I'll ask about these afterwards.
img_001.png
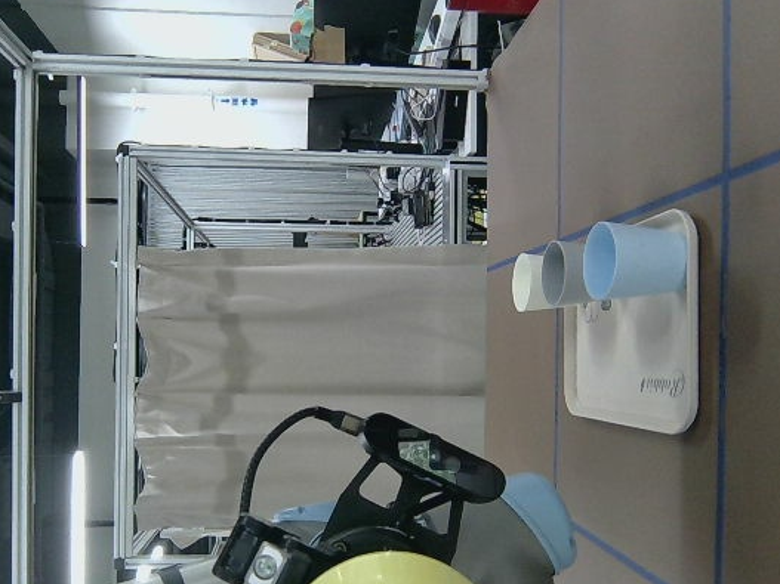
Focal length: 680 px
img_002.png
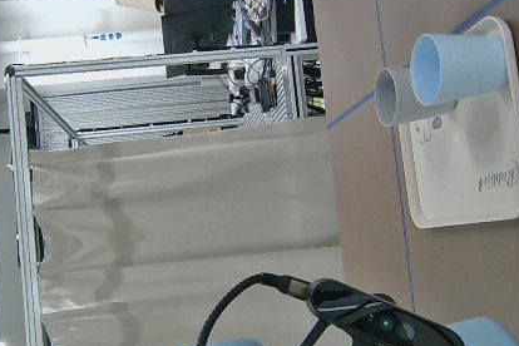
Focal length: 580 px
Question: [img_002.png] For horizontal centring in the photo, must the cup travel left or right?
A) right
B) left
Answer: B

